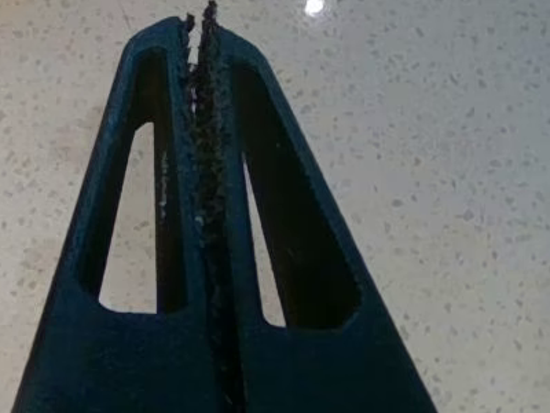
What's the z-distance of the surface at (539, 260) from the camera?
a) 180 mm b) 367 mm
b
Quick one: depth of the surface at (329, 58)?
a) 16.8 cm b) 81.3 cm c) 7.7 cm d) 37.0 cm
d
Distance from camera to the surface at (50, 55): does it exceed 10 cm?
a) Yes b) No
a
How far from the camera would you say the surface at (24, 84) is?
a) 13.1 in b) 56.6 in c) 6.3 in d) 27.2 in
a
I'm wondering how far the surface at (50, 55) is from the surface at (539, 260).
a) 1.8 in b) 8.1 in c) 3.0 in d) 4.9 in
b
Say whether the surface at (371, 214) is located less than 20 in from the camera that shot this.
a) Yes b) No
a
